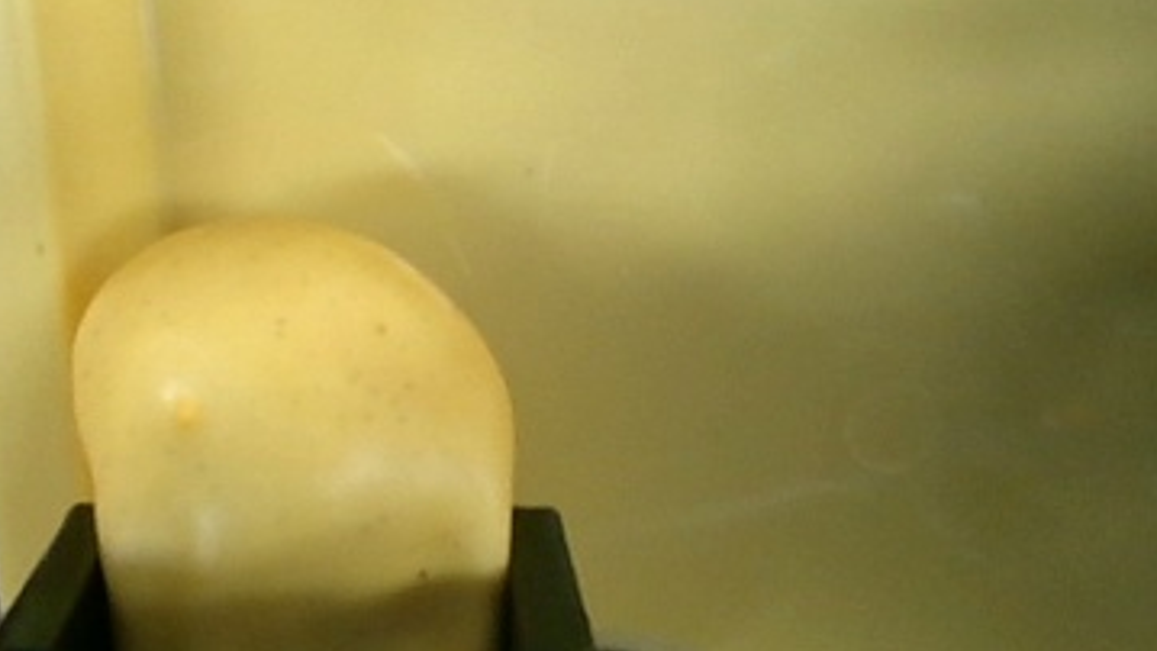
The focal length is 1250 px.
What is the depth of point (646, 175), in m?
0.20
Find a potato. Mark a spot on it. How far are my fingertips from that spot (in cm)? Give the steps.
Where the fingertips would meet: pixel (315, 627), depth ≈ 16.4 cm
Potato: pixel (288, 401), depth ≈ 13.5 cm
Ahead = object depth - fingertip depth = 13.5 - 16.4 = -2.9 cm
Right of the fingertips ≈ -0.1 cm
Down from the fingertips ≈ -3.6 cm
Straight-line distance = √(ahead² + right² + down²) = √((-2.9)² + (-0.1)² + (-3.6)²) = 4.6 cm
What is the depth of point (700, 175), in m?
0.20
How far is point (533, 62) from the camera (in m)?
0.19
